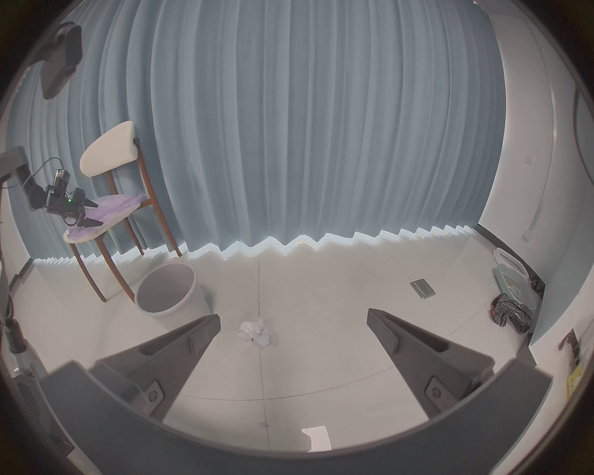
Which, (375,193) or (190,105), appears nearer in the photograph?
(190,105)

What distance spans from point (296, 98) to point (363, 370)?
3.376 feet

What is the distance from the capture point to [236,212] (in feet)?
2.734

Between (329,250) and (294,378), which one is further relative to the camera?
(329,250)

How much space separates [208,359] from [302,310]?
0.404 m

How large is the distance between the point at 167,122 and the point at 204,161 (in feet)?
0.890

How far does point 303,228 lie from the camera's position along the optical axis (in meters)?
0.925

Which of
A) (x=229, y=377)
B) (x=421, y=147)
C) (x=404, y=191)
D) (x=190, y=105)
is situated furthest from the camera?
(x=404, y=191)

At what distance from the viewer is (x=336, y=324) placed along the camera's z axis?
1.854ft

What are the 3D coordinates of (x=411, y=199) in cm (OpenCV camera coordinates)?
(72.5, -24.2, 85.8)

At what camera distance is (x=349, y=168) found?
0.736m

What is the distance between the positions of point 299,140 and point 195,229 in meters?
0.739

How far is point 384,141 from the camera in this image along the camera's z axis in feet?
2.174

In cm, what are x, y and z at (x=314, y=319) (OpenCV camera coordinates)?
(7.5, 32.0, 58.8)

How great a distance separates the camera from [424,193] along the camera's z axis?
838 mm

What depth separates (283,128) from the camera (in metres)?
0.579

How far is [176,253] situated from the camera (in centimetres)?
89.5

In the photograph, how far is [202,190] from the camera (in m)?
0.698

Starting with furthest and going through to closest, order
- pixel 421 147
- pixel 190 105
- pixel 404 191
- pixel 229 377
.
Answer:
pixel 404 191
pixel 421 147
pixel 190 105
pixel 229 377

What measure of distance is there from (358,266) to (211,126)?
98.2cm

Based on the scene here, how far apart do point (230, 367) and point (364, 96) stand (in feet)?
3.906

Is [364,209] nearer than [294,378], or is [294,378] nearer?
[294,378]

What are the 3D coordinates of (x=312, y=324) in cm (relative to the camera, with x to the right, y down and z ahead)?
(6.5, 33.1, 57.1)
